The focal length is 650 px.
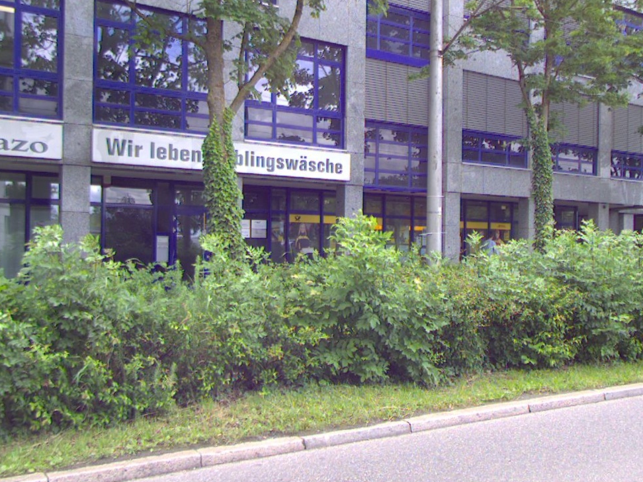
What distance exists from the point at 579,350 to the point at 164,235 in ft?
40.9

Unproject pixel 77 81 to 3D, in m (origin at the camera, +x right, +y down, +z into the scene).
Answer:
(-5.40, -3.38, 14.15)

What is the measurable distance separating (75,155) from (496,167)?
13177 millimetres

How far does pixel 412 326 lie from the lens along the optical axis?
6579mm

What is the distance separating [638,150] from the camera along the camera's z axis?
84.5ft

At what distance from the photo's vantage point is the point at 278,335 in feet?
19.9

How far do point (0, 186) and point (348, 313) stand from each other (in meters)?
12.8

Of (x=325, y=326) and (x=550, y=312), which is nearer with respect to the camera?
(x=325, y=326)

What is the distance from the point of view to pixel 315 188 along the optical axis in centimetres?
2064

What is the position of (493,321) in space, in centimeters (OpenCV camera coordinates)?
(205, 93, 790)

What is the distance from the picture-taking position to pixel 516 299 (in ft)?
24.9

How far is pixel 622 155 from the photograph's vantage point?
2512 cm

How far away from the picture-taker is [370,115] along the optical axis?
19.2 metres

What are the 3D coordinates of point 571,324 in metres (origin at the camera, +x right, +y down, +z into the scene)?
(3.05, 0.98, 8.09)

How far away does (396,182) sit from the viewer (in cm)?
1984

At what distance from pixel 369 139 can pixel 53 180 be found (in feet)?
29.0

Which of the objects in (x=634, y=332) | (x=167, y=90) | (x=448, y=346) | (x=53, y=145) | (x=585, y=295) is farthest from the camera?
(x=167, y=90)

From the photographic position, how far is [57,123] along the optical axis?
545 inches

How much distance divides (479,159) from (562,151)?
166 inches

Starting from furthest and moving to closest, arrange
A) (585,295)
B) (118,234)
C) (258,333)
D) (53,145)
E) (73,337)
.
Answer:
(118,234) > (53,145) > (585,295) > (258,333) > (73,337)

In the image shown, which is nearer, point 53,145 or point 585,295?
point 585,295

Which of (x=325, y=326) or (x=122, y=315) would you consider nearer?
(x=122, y=315)

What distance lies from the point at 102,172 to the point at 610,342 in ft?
42.7
